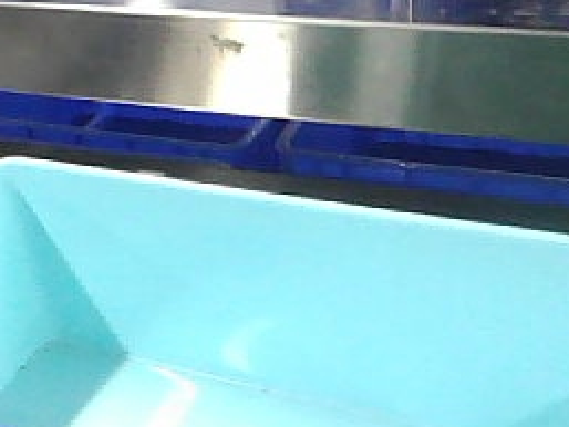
Q: Less than 0.3 metres from the camera: is that where pixel 224,304 is?
A: No
Q: At what distance from the camera does pixel 34,85 appear? Reply in plain English.
A: The camera sees pixel 34,85 at a depth of 0.656 metres.
Q: Tell me the distance from the viewpoint to pixel 209,330. Reply in plain English.
A: The depth at pixel 209,330 is 0.478 metres.
Q: Next: pixel 291,74 or pixel 523,372, which is closer to the camera? Reply in plain English.
A: Weighing pixel 291,74 against pixel 523,372 for camera distance, the nearer is pixel 523,372.
Q: I'm trying to tell which is farther from the camera, pixel 145,7 or pixel 207,259. Reply in plain English.
A: Out of pixel 145,7 and pixel 207,259, the one further from the camera is pixel 145,7.
Q: What's the straight distance from pixel 224,304 over to pixel 523,372? Reply in plain English.
A: The distance separating pixel 224,304 and pixel 523,372 is roughly 0.122 metres.
